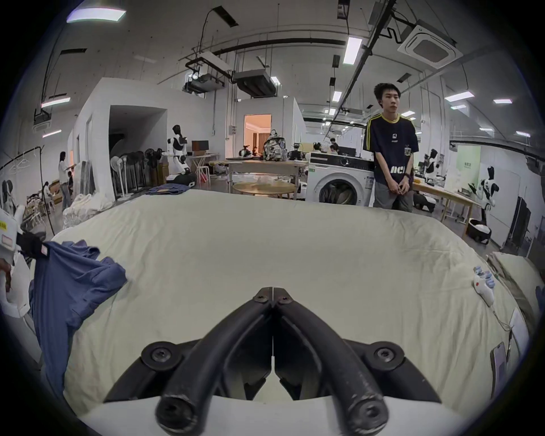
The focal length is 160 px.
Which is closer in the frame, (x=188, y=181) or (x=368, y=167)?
(x=368, y=167)

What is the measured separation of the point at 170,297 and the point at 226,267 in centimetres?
15.0

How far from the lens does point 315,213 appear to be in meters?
0.722

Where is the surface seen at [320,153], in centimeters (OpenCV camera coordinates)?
(39.6, -52.8, 122.7)

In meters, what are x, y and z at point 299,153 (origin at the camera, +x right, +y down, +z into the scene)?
(0.453, -1.088, 2.543)

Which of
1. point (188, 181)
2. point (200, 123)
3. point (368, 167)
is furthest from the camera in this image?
point (200, 123)

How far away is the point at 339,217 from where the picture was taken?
67.8 cm

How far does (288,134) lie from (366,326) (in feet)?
20.820

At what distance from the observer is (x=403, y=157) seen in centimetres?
90.1

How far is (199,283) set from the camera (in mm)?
306

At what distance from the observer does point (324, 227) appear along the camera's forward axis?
0.583 meters

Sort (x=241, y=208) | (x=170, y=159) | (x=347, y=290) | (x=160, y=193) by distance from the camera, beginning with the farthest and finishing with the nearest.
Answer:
(x=170, y=159) → (x=160, y=193) → (x=241, y=208) → (x=347, y=290)

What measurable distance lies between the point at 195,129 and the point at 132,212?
553.2 cm

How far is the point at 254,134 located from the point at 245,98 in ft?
5.549

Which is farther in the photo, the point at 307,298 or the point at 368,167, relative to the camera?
the point at 368,167

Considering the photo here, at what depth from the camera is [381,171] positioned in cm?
103.3

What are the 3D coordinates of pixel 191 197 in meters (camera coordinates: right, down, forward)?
(-0.468, -0.118, 0.858)

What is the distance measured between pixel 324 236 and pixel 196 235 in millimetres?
422

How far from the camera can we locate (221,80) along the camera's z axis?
4244 mm

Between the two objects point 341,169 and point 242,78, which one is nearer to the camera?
point 341,169

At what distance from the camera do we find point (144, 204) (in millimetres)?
696

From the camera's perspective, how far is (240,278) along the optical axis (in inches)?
13.20

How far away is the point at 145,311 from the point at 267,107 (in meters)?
6.783
